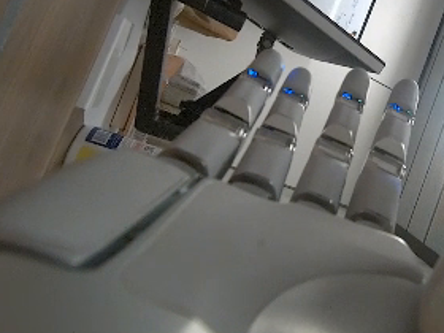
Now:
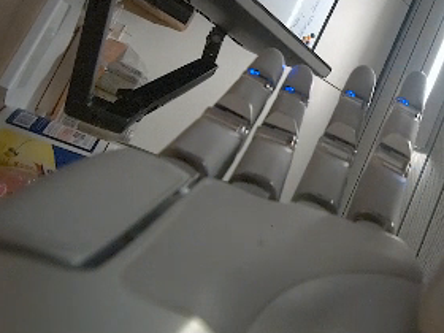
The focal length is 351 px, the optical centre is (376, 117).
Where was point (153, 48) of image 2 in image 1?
[207, 59]
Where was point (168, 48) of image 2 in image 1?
[221, 58]
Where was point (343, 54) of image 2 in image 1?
[386, 49]
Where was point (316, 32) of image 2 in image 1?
[358, 29]
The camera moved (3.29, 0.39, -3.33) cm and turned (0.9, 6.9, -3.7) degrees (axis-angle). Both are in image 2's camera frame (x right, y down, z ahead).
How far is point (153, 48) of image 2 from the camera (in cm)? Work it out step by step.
Same point in image 1: (207, 59)
Lens distortion: small, but non-square pixels can throw off triangulation
Estimated depth ≈ 200.6 cm
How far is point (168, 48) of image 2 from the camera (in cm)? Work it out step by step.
Same point in image 1: (221, 58)
Lens distortion: small, but non-square pixels can throw off triangulation
Estimated depth ≈ 204.5 cm
